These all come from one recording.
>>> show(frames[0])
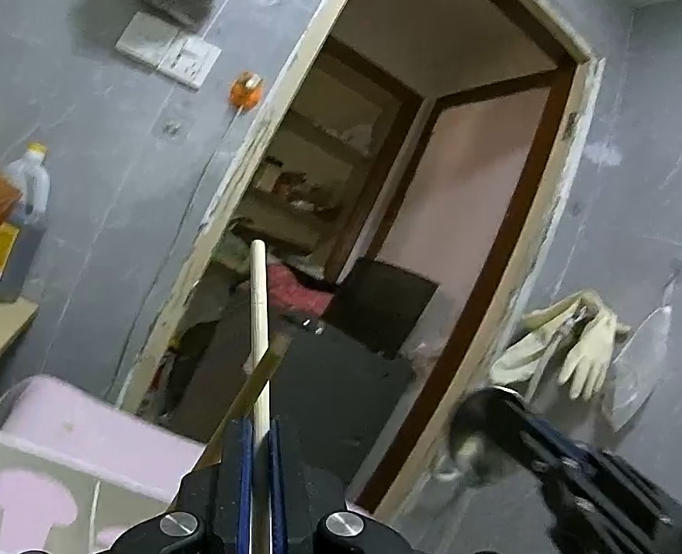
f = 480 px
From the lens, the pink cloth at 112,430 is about 1.5 ft away.
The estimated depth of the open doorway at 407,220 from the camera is 6.7 ft.
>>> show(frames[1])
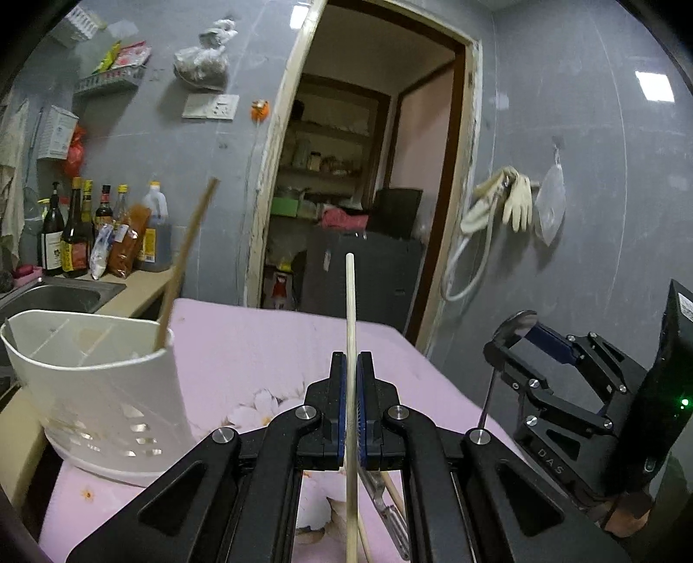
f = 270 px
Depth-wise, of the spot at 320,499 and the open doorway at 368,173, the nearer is the spot at 320,499.
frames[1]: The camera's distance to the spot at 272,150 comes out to 2.3 ft.
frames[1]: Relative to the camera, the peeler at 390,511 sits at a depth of 0.5 ft.
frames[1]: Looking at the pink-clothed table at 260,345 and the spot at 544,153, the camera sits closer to the pink-clothed table at 260,345.
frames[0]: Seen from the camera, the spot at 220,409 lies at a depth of 4.6 ft.
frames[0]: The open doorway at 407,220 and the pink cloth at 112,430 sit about 5.7 ft from each other.
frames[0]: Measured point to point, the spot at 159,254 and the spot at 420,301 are 3.1 ft apart.
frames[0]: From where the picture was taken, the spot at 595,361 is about 3.0 ft away.
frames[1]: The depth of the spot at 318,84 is 5.5 ft.
